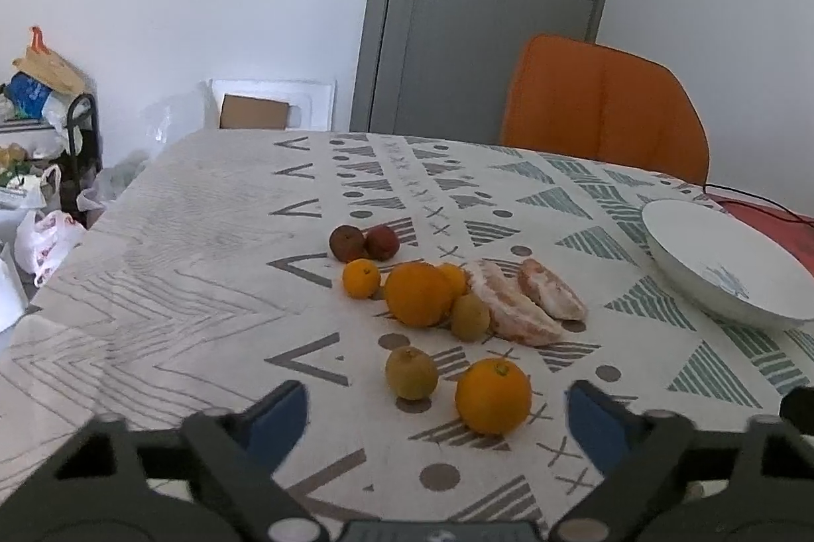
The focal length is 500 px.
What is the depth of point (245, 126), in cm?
159.6
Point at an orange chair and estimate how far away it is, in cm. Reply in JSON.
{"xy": [604, 107], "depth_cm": 91.2}
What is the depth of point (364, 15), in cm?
153.0
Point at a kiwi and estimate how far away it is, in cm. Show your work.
Pixel: (410, 372)
Opposite edges: (385, 364), (436, 386)
Apparent size = sqrt((436 - 385)^2 + (386 - 364)^2) = 56 px
Physical size: about 2.8 cm
Depth = focal length * physical size / apparent size = 500 * 2.8 / 56 = 25.0 cm
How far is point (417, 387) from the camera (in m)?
0.243
